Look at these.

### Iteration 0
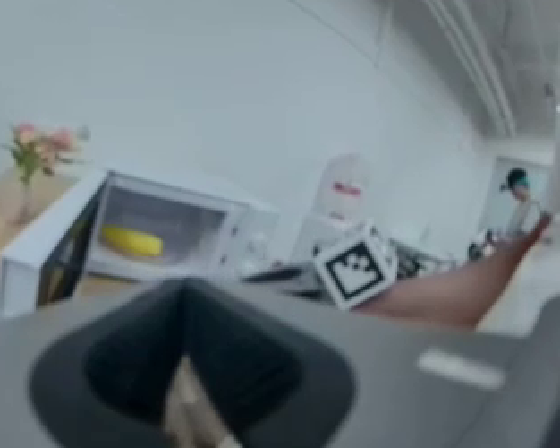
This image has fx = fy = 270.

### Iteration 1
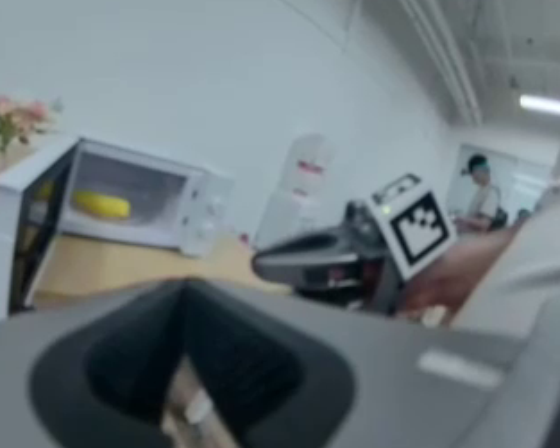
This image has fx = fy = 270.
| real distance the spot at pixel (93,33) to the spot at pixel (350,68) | 7.3 feet |
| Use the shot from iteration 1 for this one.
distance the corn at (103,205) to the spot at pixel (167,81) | 3.2 feet |
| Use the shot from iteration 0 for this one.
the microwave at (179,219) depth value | 2.8 feet |
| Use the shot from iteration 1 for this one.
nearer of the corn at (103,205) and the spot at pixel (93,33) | the corn at (103,205) |
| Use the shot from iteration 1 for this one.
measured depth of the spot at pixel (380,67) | 9.0 feet |
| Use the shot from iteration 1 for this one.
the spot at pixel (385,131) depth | 10.7 feet |
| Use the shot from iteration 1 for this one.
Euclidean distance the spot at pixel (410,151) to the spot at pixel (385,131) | 3.5 feet |
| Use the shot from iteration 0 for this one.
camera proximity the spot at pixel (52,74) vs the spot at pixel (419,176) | the spot at pixel (52,74) |
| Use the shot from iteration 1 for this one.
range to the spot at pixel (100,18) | 2.7 feet |
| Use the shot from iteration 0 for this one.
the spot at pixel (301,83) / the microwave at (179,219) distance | 4.3 feet |
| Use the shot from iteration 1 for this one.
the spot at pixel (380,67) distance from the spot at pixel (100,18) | 9.3 feet |
